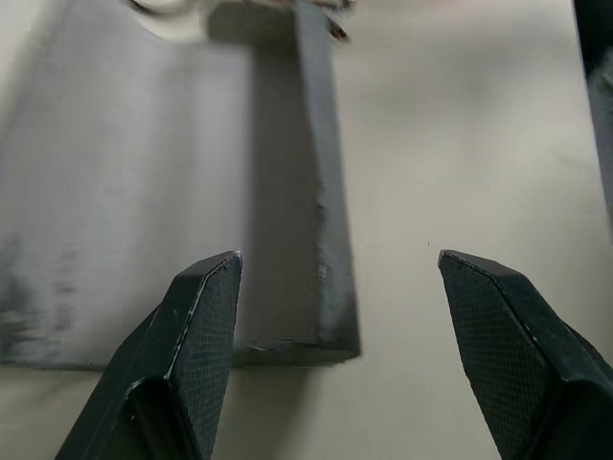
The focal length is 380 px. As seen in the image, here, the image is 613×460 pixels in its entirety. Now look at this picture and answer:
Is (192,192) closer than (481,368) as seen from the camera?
No

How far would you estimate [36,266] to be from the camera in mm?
114

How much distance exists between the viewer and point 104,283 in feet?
0.420

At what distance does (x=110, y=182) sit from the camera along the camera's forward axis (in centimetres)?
14.7

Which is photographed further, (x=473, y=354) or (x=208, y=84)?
(x=208, y=84)

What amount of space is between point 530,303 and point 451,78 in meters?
0.180

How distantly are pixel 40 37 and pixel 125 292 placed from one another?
0.428ft

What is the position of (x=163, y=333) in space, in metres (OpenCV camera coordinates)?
(-0.024, 0.017, 0.065)

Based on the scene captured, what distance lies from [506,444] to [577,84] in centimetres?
24.8

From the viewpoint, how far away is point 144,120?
16.4 cm

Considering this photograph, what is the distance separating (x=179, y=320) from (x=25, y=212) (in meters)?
0.085

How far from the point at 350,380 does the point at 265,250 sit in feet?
0.181

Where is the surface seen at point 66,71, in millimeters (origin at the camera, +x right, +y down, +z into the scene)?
(-105, -71, 164)

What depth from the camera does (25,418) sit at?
11.1 centimetres

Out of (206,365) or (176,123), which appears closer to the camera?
(206,365)

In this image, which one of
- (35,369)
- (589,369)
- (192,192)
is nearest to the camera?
(589,369)

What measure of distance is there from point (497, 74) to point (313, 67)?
0.132 meters

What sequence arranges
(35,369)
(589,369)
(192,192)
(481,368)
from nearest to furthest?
(589,369), (481,368), (35,369), (192,192)

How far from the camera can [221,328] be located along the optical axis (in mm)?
84

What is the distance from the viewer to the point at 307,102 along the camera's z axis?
14.2 centimetres

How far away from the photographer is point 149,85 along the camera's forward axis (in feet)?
0.566

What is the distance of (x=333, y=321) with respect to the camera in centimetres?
10.3

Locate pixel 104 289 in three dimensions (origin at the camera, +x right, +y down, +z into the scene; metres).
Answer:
(-0.068, 0.019, 0.127)
